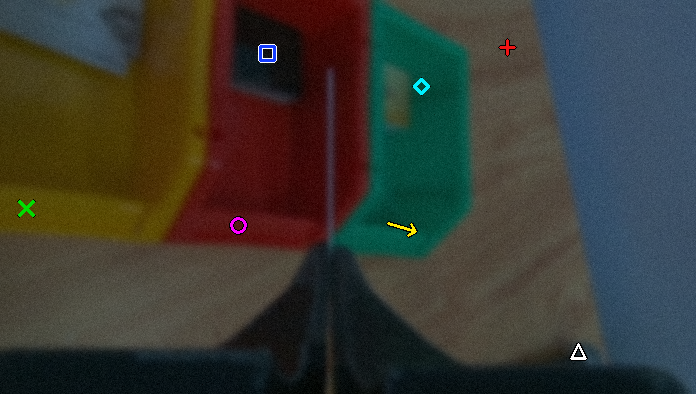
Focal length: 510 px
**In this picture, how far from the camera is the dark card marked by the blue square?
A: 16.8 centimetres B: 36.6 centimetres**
B: 36.6 centimetres

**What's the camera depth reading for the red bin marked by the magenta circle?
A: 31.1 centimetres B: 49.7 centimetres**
A: 31.1 centimetres

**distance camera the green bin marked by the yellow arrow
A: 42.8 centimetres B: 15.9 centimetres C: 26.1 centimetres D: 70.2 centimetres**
A: 42.8 centimetres

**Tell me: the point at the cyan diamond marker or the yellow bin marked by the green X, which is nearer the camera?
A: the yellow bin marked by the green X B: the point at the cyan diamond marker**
A: the yellow bin marked by the green X

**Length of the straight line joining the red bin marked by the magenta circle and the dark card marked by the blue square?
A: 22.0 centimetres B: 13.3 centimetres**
B: 13.3 centimetres

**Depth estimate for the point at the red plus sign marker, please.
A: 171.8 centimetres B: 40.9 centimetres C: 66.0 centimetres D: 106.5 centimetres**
C: 66.0 centimetres

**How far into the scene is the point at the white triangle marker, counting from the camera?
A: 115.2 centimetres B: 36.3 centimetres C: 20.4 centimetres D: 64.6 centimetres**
D: 64.6 centimetres

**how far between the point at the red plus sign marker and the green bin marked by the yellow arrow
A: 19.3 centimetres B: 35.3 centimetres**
B: 35.3 centimetres

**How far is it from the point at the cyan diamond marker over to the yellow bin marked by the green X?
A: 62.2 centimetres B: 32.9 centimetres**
B: 32.9 centimetres

